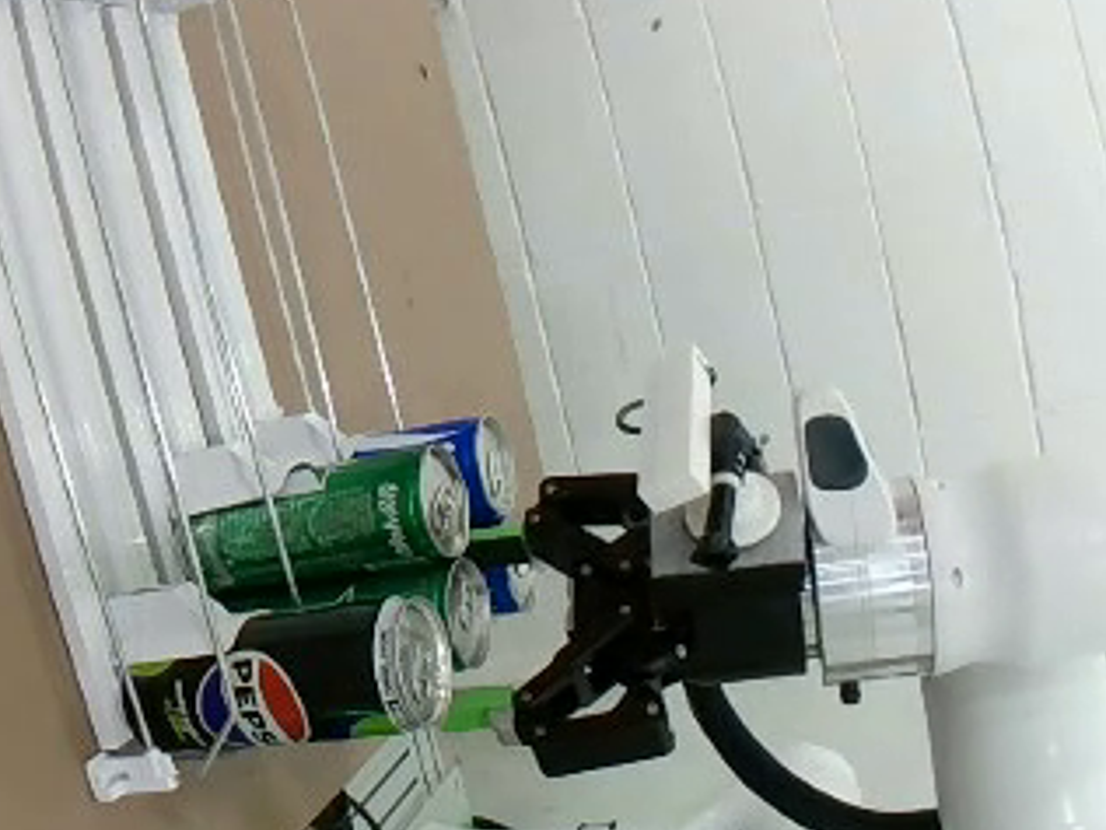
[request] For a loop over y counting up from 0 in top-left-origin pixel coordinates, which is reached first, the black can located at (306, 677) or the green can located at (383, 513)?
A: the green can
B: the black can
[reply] A
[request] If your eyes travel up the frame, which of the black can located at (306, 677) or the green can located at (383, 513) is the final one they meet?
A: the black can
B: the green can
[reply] B
